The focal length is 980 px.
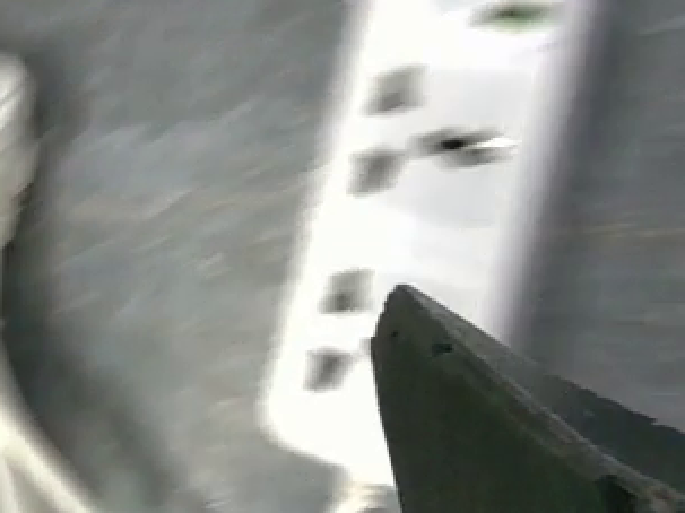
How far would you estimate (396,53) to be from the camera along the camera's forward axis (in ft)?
0.772

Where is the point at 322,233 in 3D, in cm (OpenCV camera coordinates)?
(-0.6, -0.6, 24.1)

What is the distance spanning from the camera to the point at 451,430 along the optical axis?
4.62 inches

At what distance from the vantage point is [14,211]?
29.3 centimetres

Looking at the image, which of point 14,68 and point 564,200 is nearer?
point 564,200

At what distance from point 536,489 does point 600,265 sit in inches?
6.53

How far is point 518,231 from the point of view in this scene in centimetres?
23.0

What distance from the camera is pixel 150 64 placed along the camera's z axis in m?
0.289

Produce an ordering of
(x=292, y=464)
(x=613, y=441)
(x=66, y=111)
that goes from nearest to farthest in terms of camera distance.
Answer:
(x=613, y=441) < (x=292, y=464) < (x=66, y=111)

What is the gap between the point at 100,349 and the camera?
0.295 metres

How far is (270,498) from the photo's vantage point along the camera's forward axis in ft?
0.916

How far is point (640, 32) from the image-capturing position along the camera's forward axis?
0.249 metres

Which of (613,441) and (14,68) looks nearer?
(613,441)

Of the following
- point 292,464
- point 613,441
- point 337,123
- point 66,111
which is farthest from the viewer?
point 66,111

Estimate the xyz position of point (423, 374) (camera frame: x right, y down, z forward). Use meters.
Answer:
(0.009, 0.014, 0.127)

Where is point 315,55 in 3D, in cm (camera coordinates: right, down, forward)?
(-0.8, -5.6, 27.3)

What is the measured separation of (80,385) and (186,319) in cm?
4.3

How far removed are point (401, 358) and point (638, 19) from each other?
146mm

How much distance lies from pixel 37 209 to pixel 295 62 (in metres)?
0.096

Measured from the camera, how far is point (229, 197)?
28.2 centimetres

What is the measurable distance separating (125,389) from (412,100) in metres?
0.126

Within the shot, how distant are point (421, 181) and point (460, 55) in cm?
3.0

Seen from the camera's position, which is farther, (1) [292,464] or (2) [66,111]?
(2) [66,111]
